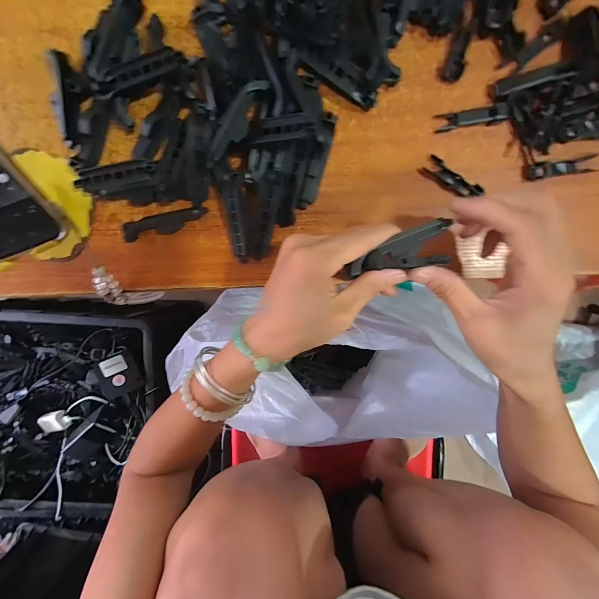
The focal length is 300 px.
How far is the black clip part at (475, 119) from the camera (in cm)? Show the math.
Opposite edges: (435, 130), (509, 116)
Real size ≈ 6.3 cm
Size in the image = √((509 - 435)² + (130 - 116)²) = 75 px
Depth = focal length × real size / size in the image = 300 × 6.3 / 75 = 25.2 cm
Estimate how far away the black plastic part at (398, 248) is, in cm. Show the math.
Opposite edges: (344, 271), (449, 256)
Real size ≈ 7.0 cm
Size in the image = √((449 - 344)² + (271 - 256)²) = 106 px
Depth = focal length × real size / size in the image = 300 × 7.0 / 106 = 19.8 cm
